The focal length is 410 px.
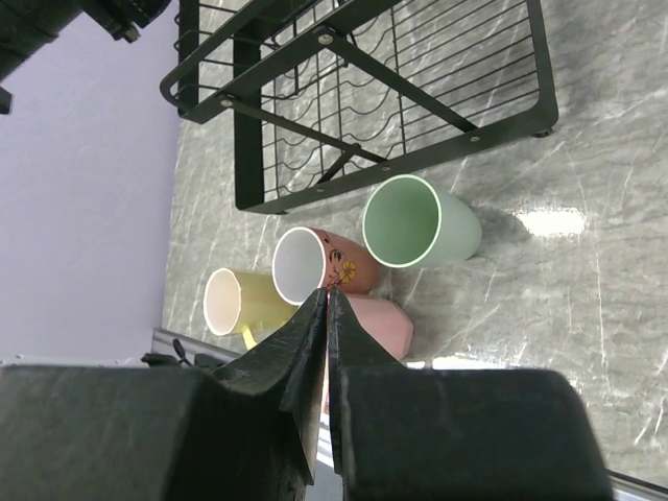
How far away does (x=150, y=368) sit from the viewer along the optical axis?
35 mm

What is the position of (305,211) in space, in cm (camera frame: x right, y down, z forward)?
(-5.2, -5.2, 57.6)

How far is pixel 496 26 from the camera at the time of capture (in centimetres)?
40.5

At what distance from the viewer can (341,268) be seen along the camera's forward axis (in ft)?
1.35

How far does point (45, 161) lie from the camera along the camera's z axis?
721 millimetres

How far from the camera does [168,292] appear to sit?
2.773ft

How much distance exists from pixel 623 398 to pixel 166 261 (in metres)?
0.81

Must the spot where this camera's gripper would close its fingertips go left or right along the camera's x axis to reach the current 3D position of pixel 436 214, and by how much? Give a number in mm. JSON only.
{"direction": "right", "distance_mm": 96}

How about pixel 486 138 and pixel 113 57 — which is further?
pixel 113 57

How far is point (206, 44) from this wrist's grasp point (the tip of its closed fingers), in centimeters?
17.8

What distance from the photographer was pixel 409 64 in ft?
1.54

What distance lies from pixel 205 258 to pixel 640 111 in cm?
66.6

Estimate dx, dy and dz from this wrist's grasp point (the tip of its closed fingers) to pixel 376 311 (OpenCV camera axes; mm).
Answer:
(38, 42, 240)

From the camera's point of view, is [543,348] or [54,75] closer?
[543,348]

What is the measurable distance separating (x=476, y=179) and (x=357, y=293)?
6.84 inches

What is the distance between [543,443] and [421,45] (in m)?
0.50

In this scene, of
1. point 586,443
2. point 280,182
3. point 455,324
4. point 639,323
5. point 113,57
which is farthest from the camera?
point 113,57

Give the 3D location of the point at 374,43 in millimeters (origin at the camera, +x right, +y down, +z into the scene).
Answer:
(39, -253, 504)

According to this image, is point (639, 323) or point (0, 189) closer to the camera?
point (639, 323)

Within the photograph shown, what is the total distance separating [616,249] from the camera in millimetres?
322

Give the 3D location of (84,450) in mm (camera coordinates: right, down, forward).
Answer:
(-20, 15, 31)

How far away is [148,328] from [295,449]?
0.89 m

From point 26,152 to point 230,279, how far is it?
0.50 metres

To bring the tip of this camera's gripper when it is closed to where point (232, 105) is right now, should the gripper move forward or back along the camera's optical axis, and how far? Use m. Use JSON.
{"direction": "forward", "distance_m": 0.135}

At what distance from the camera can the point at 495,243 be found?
38.9 cm

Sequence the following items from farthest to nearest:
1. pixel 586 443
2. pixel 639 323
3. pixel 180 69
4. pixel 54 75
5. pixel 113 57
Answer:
pixel 113 57, pixel 54 75, pixel 639 323, pixel 180 69, pixel 586 443

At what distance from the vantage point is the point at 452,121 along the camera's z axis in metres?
0.33
